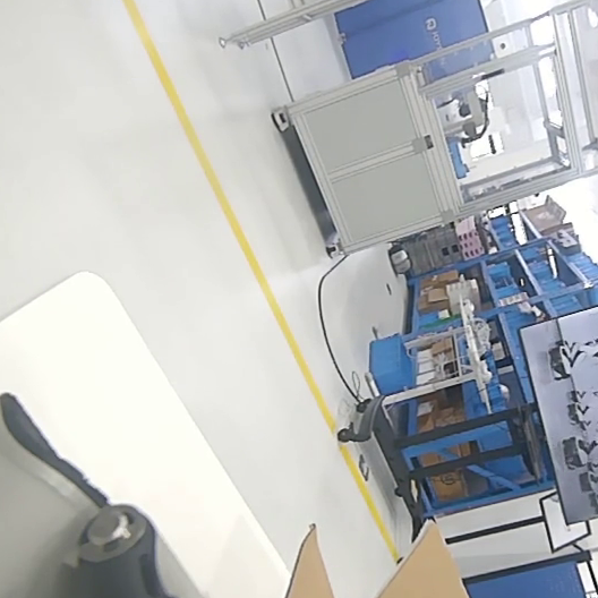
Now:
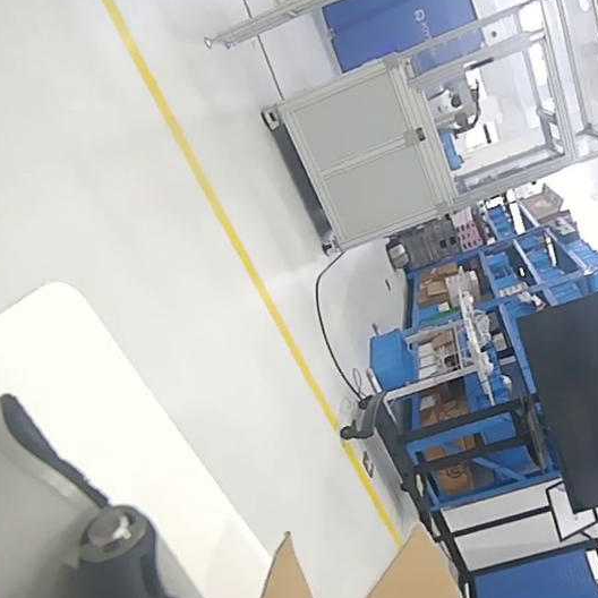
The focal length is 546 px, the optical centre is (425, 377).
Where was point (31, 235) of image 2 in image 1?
[42, 225]
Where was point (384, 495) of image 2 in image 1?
[379, 500]
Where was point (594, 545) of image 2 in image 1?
[584, 557]
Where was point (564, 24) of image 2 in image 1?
[574, 39]
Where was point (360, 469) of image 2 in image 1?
[356, 472]
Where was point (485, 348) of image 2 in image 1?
[484, 356]
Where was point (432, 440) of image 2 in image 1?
[428, 446]
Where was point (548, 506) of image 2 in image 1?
[541, 517]
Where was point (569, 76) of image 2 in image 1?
[577, 90]
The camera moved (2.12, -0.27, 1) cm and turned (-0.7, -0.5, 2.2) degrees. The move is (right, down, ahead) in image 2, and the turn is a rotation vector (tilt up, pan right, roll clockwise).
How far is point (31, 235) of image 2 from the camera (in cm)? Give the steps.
Match in image 1: (42, 225)
Lens distortion: too large to triangulate
Depth ≈ 125.2 cm
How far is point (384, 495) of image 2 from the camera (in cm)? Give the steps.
Match in image 1: (379, 500)
Lens distortion: small
With the camera's turn undone = (379, 500) rotated by (0.7, 0.5, -2.2) degrees = (389, 495)
Shift in x = 389 - 384 = 5 px, too small to triangulate
Depth ≈ 316.5 cm
